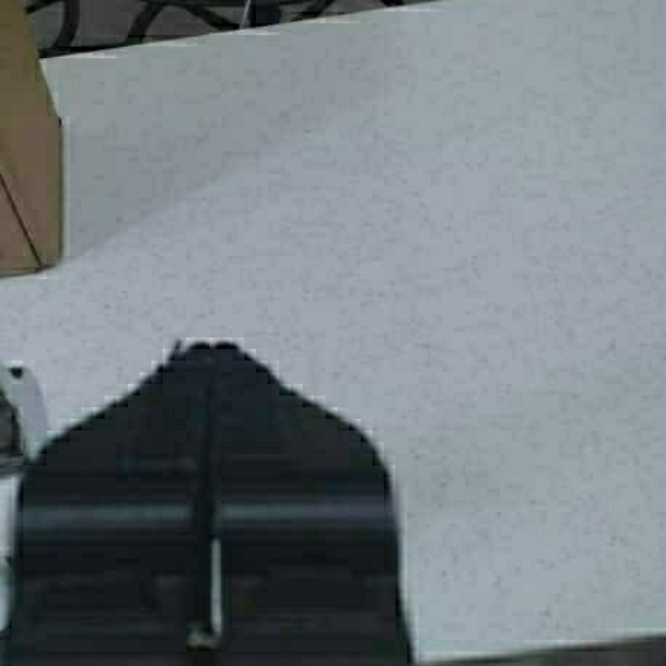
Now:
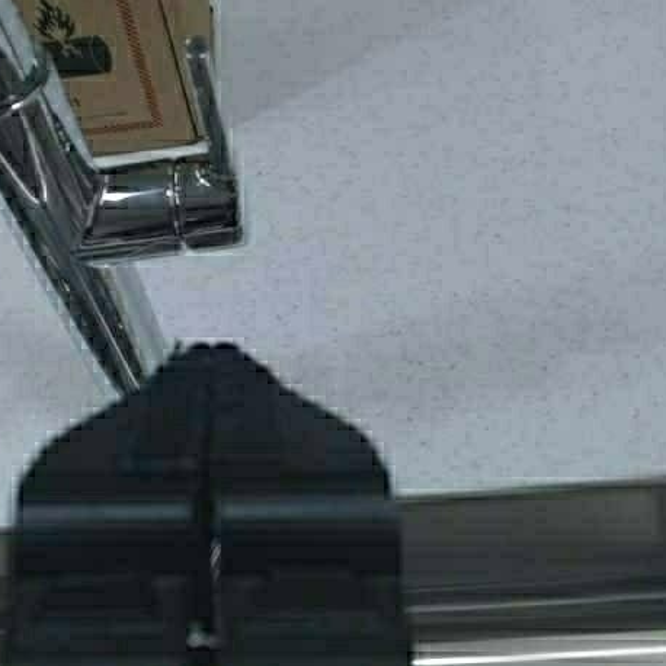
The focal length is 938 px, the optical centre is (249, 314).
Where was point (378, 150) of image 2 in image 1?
[233, 280]
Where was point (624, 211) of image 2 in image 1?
[485, 348]
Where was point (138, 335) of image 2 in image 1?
out of view
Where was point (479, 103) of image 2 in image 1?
[338, 227]
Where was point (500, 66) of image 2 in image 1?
[361, 185]
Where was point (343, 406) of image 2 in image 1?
hidden
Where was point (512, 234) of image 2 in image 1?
[370, 376]
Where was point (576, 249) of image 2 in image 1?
[436, 392]
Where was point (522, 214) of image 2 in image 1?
[381, 352]
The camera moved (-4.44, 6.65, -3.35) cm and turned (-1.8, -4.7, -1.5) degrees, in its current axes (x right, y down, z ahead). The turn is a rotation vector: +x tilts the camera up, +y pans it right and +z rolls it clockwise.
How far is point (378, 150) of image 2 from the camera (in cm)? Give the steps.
Same point in image 1: (233, 280)
Lens distortion: small
Corrected for the turn = (233, 280) rotated by (1.8, 4.7, 1.5) degrees = (311, 251)
Parallax in y = 251 - 150 = 101 px
Pixels from centre = 251 - 314 = -63 px
Depth = (focal length × move down - pixels from centre × move ahead) / parallax = (938 × 6.65 - (-63) × (-3.35)) / 101 = (6237.7 - 211.05) / 101 = 6026.65 / 101 = 59.7 cm
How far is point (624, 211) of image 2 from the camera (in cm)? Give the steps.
Same point in image 1: (485, 348)
Lens distortion: small
Corrected for the turn = (485, 348) rotated by (1.8, 4.7, 1.5) degrees = (568, 326)
Parallax in y = 326 - 211 = 115 px
Pixels from centre = 326 - 314 = 12 px
Depth = (focal length × move down - pixels from centre × move ahead) / parallax = (938 × 6.65 - 12 × (-3.35)) / 115 = (6237.7 - (-40.2)) / 115 = 6277.9 / 115 = 54.6 cm
